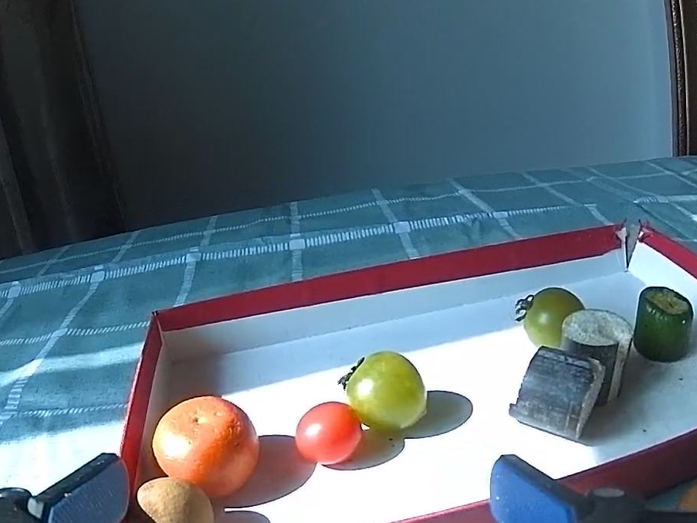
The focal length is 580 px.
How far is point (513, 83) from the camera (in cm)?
101.1
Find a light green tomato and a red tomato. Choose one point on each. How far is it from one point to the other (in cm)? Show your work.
Light green tomato: pixel (387, 395), depth: about 23.7 cm
Red tomato: pixel (326, 434), depth: about 22.8 cm
Offset in the image plane: about 2.9 cm
Depth offset = 23.7 - 22.8 = 0.9 cm
Straight-line distance = sqrt(offset in the image plane^2 + depth offset^2) = sqrt(2.9^2 + 0.9^2) = 3.0 cm
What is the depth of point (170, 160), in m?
1.24
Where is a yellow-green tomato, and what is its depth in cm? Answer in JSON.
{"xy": [541, 315], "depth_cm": 27.5}
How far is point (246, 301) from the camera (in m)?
0.33
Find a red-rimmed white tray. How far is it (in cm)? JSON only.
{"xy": [678, 416], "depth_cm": 22.2}
